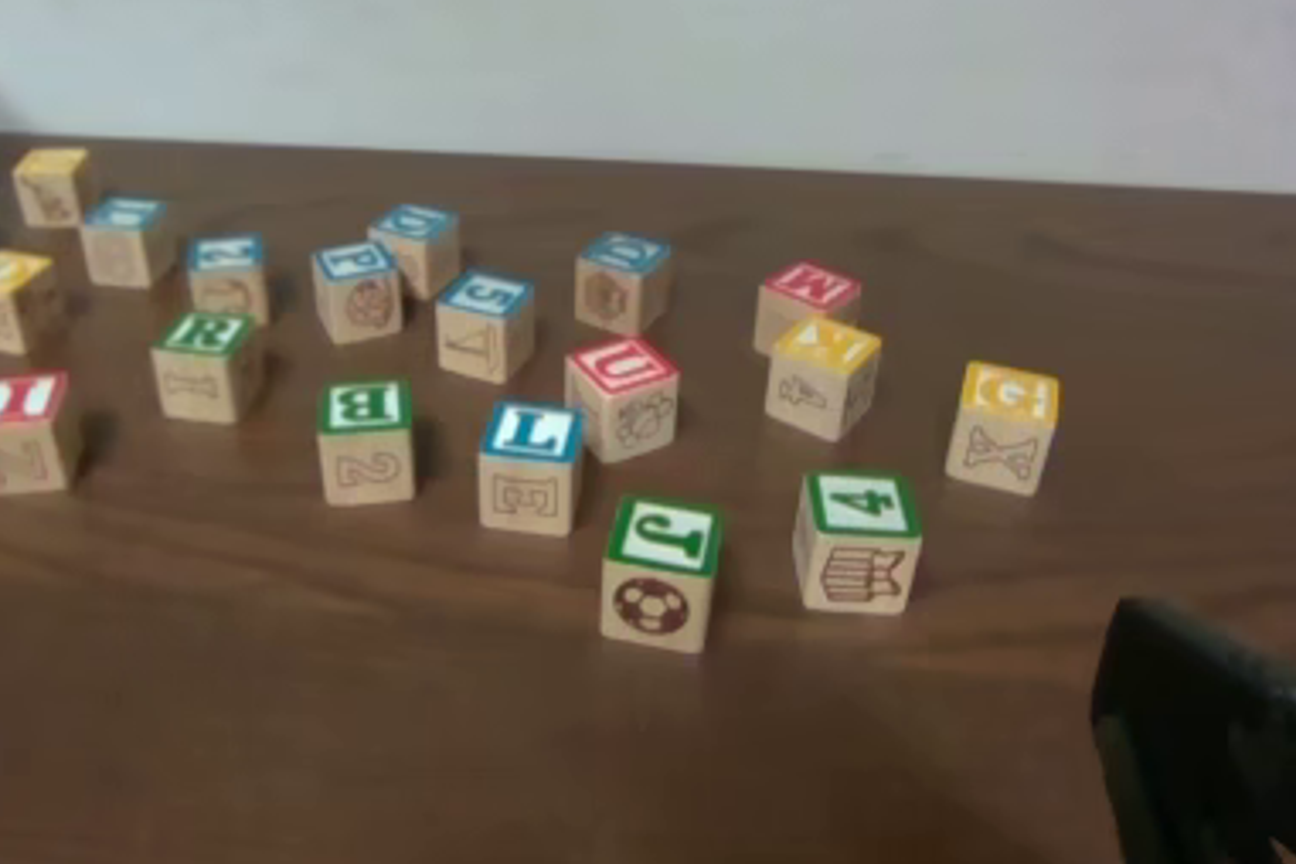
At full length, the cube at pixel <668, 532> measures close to 42 mm.
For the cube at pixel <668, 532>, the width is 29 mm.
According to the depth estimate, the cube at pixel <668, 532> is 316 mm from the camera.
